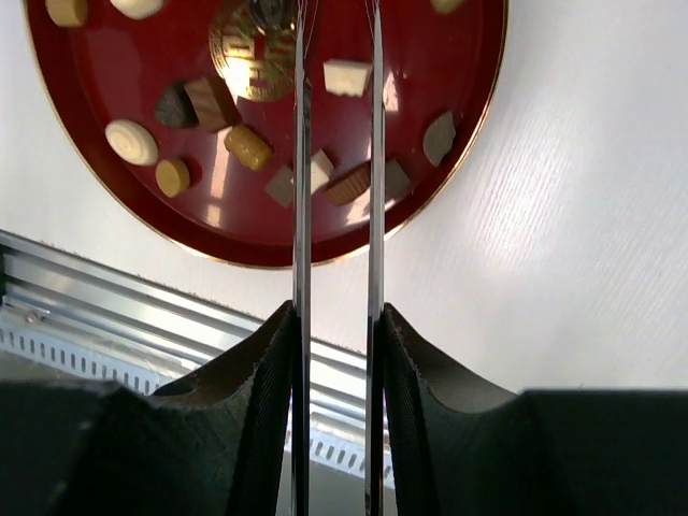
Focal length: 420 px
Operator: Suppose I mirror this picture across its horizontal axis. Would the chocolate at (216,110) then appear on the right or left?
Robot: left
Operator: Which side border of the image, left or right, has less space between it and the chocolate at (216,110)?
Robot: left
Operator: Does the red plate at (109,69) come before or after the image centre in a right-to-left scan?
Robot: after
